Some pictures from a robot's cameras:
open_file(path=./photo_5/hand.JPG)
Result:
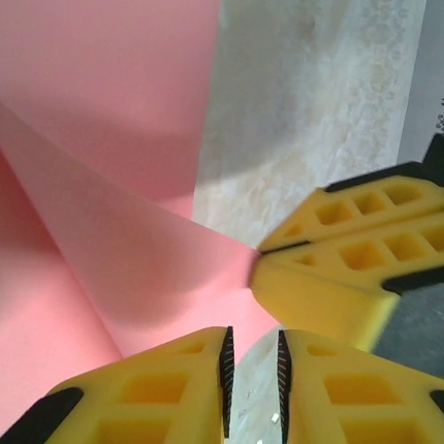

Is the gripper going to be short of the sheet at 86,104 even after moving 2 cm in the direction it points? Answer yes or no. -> yes
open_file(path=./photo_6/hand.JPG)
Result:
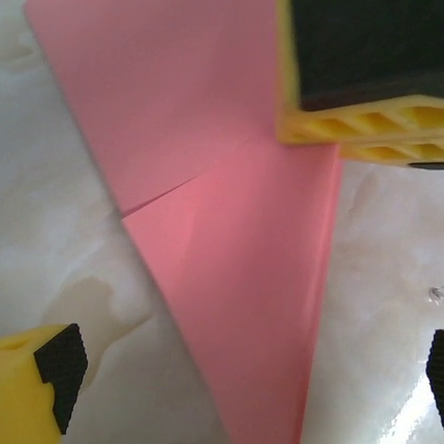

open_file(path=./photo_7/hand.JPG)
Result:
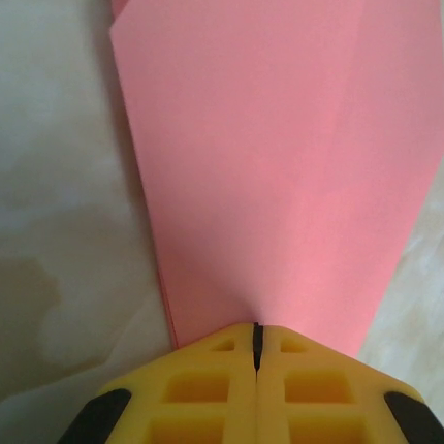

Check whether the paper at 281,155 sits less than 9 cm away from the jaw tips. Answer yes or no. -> yes
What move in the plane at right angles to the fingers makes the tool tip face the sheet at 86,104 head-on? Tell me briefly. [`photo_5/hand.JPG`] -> Adjust 4.2 cm to the left and 4.9 cm up.
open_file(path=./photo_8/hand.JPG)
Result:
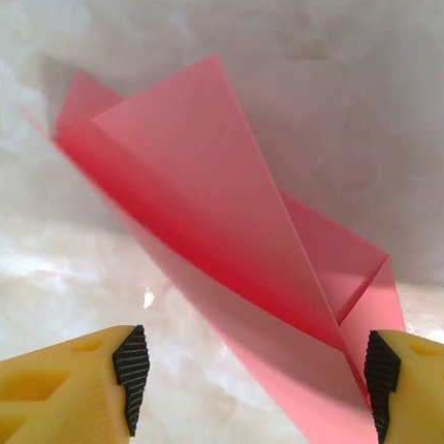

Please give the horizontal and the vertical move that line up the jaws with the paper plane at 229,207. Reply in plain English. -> 0.8 cm to the left and 2.1 cm up to line up with the paper plane at 229,207.
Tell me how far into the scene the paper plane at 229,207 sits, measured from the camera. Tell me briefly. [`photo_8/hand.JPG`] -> Looks like 11.3 cm.
